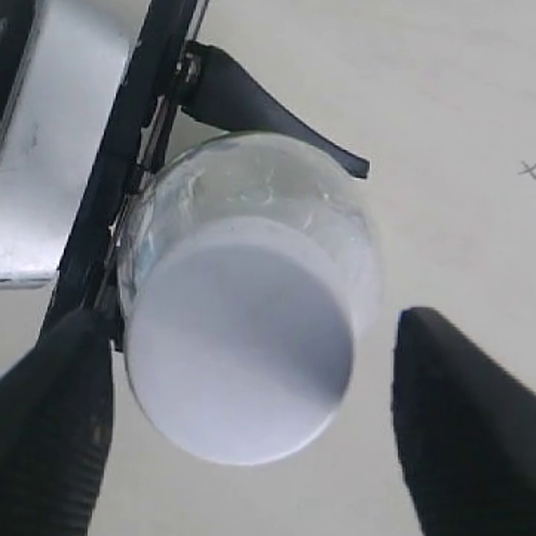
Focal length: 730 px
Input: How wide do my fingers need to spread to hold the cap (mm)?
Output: 39 millimeters
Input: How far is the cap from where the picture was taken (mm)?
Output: 123 millimeters
